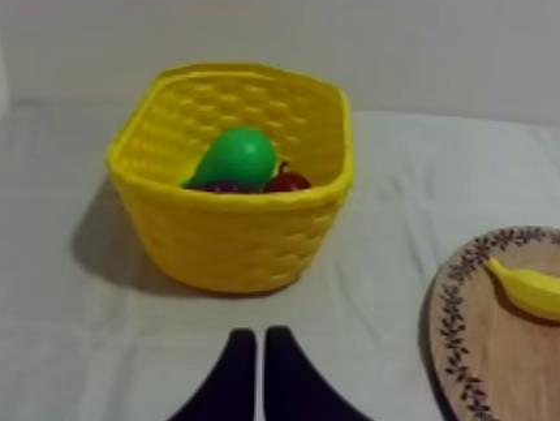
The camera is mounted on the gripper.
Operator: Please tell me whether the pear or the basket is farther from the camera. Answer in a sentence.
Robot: That's the pear.
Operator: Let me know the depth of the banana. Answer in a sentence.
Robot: It's roughly 37 cm from the lens.
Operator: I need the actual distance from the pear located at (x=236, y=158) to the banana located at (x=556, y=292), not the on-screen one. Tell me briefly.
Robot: About 31 cm apart.
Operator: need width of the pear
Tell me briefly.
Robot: Best guess: 7 cm.
